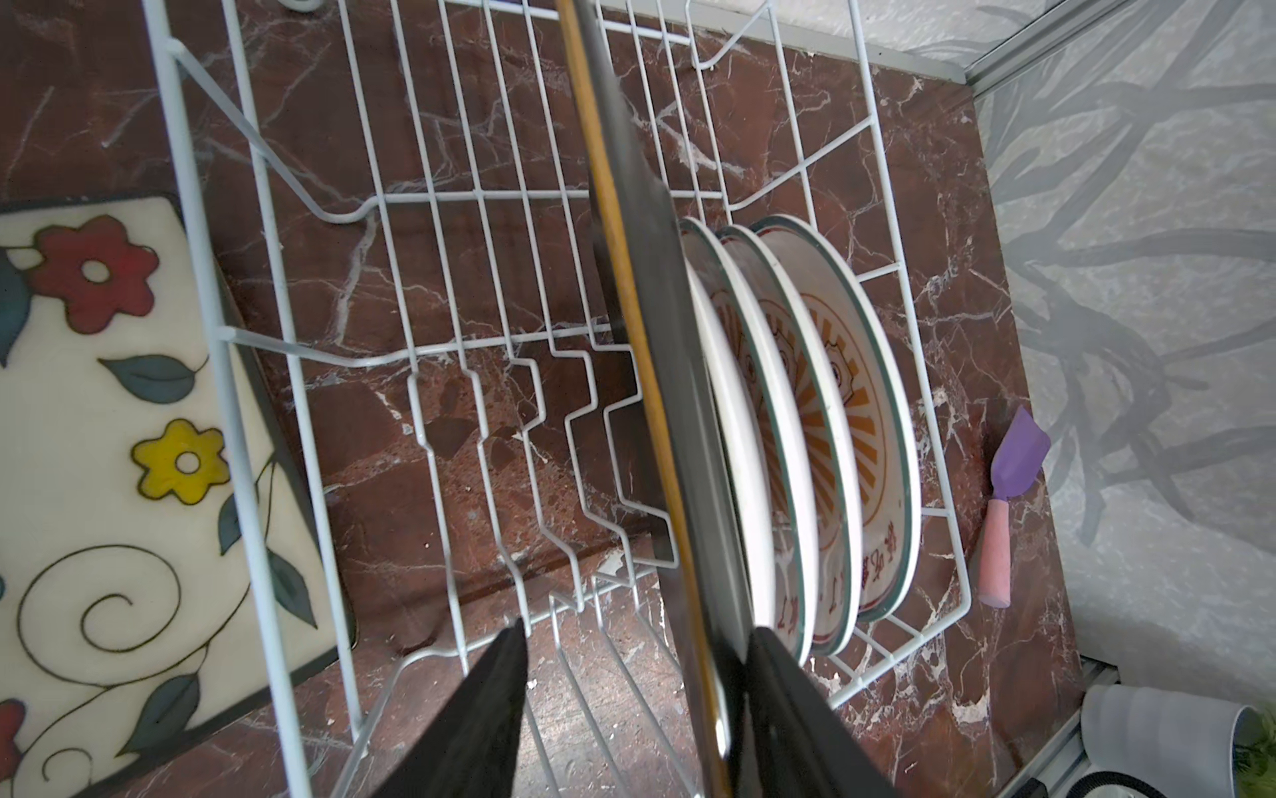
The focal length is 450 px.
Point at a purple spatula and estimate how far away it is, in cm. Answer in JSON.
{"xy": [1025, 444], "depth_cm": 49.0}
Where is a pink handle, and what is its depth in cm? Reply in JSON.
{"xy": [994, 563], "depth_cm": 44.3}
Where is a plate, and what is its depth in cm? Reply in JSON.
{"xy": [844, 314], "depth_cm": 17.7}
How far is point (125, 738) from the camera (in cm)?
17.9
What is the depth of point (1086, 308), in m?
0.542
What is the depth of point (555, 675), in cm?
27.6
